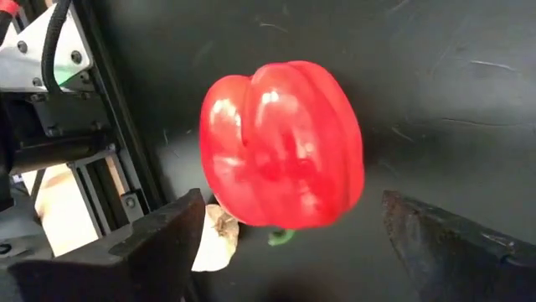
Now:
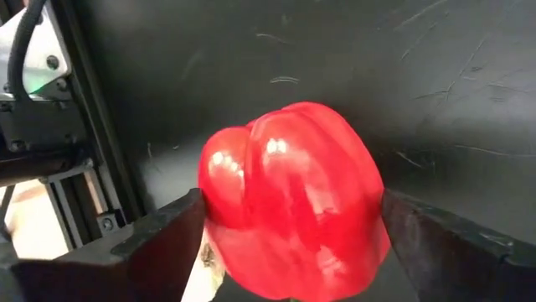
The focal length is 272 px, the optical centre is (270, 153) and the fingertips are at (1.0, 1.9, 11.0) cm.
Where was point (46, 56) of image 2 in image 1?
[70, 51]
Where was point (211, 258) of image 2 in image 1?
[224, 228]
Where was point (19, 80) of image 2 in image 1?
[51, 74]
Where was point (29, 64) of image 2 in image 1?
[57, 59]
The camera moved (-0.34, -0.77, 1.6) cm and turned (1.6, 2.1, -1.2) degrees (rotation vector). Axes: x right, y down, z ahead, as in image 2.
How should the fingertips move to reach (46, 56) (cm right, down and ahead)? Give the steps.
Same point in image 1: (70, 51)
Lens distortion: small
Without the rotation = (70, 51) rotated by (-1.6, -2.1, 1.2) degrees = (59, 53)
Disparity in x = 59 - 46 = 13 px
Pixels from centre = 59 - 270 = -211 px
Depth = (focal length · move right - pixels from centre · move ahead) / disparity = (272 · (-0.34) - (-211) · 1.6) / 13 = (-92.48 - (-337.6)) / 13 = 245.12 / 13 = 18.9 cm
Right of the camera ≈ -15.8 cm
Down from the camera ≈ -6.8 cm
Offset = (right, down, depth) - fingertips = (-15.8, -6.8, 18.9) - (1.0, 1.9, 11.0) = (-16.8, -8.7, 7.9) cm
Is that point where the fingertips would close? no
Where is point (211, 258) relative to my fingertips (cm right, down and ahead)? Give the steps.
Same point in image 1: (224, 228)
Lens distortion: small
Without the rotation = (224, 228) rotated by (-1.6, -2.1, 1.2) degrees = (212, 236)
Disparity in y = 236 - 258 = -22 px
Pixels from centre = 236 - 153 = 83 px
Depth = (focal length · move down - pixels from centre · move ahead) / disparity = (272 · (-0.77) - 83 · 1.6) / (-22) = (-209.44 - 132.8) / (-22) = -342.24 / (-22) = 15.6 cm
Right of the camera = (x - centre x) · depth / focal length = (211 - 270) · 15.6 / 272 = -3.4 cm
Down from the camera = (y - centre y) · depth / focal length = (258 - 153) · 15.6 / 272 = 6.0 cm
Offset = (right, down, depth) - fingertips = (-3.4, 6.0, 15.6) - (1.0, 1.9, 11.0) = (-4.4, 4.1, 4.6) cm
Is that point where the fingertips would close? no
